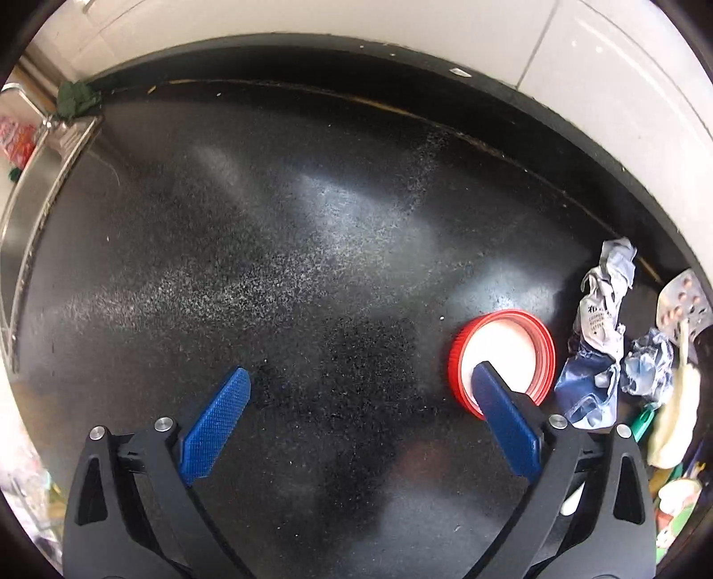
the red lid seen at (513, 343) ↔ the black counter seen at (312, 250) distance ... 11.1 centimetres
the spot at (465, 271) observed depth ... 13.0 centimetres
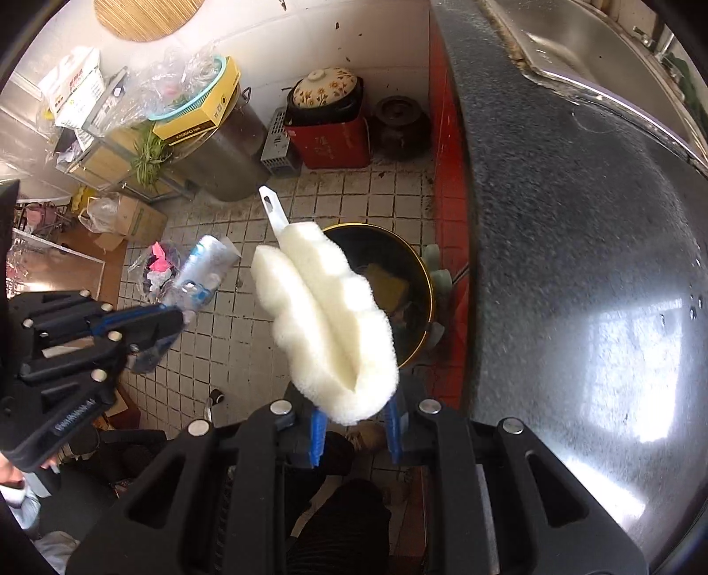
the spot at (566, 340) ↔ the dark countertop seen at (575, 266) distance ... 3.8 centimetres
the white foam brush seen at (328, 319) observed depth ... 8.8 centimetres
